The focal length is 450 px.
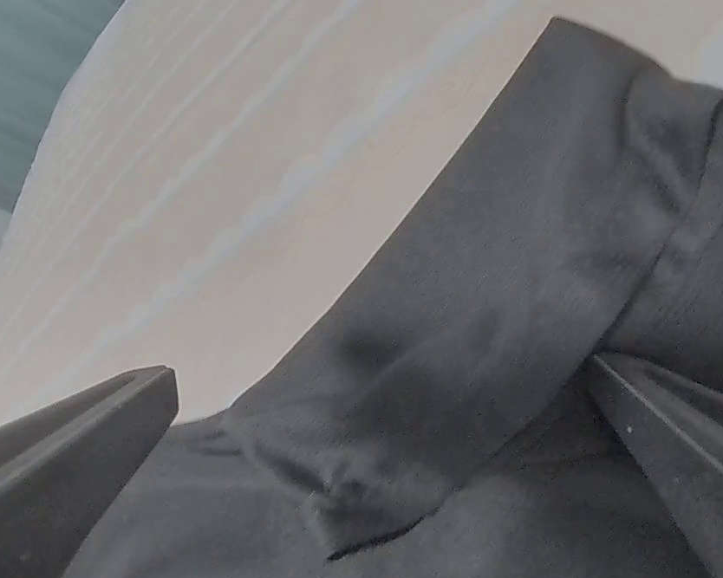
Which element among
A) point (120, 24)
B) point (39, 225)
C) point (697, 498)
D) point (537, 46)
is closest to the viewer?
point (697, 498)

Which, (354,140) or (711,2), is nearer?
(711,2)

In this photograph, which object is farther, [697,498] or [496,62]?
[496,62]

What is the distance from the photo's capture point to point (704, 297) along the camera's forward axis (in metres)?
0.078

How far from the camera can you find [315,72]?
0.193 metres

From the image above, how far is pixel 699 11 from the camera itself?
8.6 cm

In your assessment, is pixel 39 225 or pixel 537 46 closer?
pixel 537 46

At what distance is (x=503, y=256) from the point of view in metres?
0.107

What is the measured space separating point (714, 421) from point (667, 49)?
0.297 feet

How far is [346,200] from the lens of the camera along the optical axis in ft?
0.520

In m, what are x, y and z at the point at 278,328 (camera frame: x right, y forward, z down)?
(-0.030, 0.166, 0.015)

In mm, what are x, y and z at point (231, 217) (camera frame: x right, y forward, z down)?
(-61, 206, -31)

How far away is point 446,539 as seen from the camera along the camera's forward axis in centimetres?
10.5

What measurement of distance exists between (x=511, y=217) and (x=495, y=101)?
1.47 inches

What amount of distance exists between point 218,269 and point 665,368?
176mm

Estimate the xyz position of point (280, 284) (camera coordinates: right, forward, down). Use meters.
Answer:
(-0.030, 0.171, -0.001)

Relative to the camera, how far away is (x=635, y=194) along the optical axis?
8.8 cm

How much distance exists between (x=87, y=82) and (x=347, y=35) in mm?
858

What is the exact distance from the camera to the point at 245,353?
0.175 meters

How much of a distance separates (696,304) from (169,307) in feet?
0.719

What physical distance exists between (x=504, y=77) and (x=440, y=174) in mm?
40

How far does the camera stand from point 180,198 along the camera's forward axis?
253 millimetres

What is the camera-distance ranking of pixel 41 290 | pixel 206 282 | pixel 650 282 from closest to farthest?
pixel 650 282 < pixel 206 282 < pixel 41 290
